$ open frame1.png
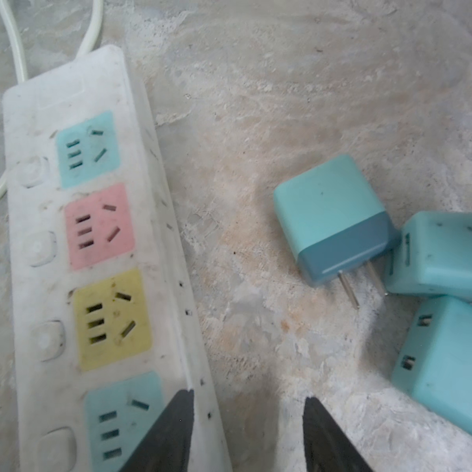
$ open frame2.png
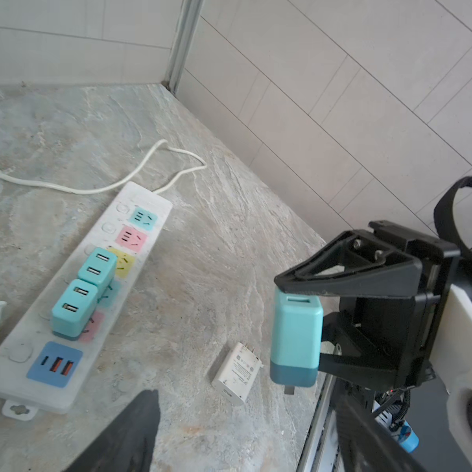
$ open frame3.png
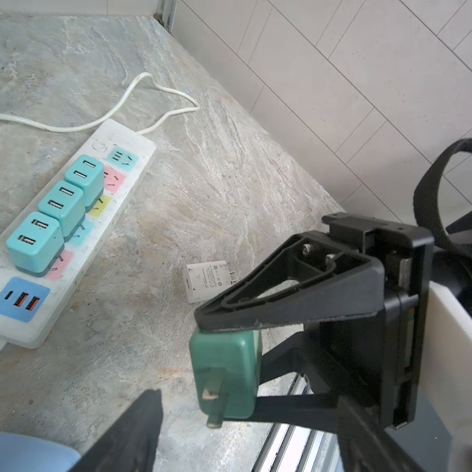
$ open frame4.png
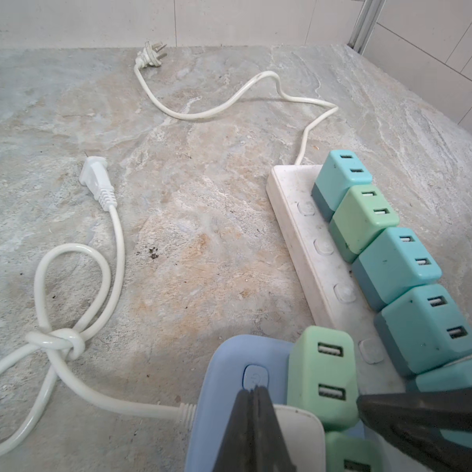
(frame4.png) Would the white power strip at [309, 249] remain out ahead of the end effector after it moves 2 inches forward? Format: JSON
{"estimate": true}
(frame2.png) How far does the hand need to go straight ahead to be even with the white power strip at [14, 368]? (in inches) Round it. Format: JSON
{"estimate_in": 4}
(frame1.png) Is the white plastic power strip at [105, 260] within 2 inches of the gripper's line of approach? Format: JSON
{"estimate": false}
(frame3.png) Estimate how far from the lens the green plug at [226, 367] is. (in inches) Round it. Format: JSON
{"estimate_in": 5}
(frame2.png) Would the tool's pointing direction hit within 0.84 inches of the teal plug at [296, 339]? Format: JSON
{"estimate": false}
